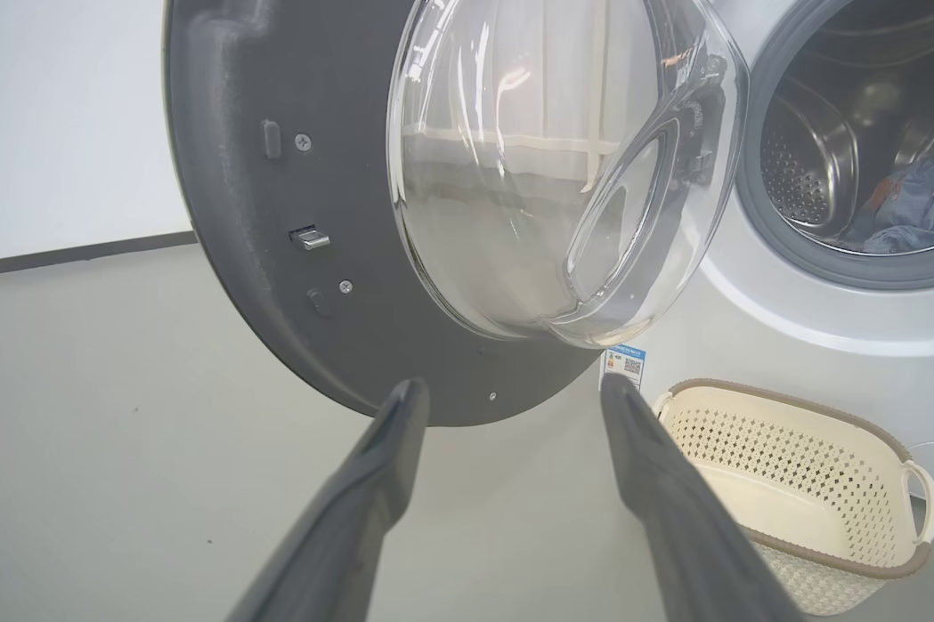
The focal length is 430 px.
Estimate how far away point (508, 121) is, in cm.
23.8
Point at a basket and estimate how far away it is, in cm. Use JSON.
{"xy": [806, 470], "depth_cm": 56.4}
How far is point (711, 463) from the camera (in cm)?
61.8
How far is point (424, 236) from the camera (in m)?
0.25
